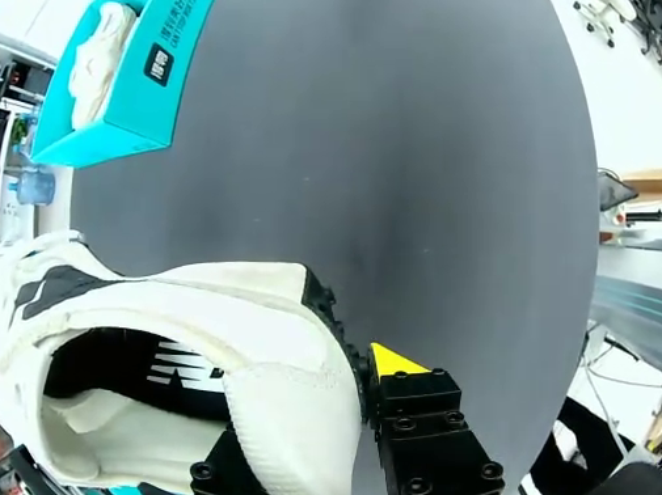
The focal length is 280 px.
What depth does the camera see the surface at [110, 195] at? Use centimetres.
The depth is 37.1 centimetres.
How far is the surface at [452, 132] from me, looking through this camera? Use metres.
About 0.299 metres from the camera.
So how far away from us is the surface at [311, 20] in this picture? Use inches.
Somewhere near 12.2 inches.
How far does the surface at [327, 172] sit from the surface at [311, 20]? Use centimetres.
Best guess: 24.9 centimetres.
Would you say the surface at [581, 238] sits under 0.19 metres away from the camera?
no
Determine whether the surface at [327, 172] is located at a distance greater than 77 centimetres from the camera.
no
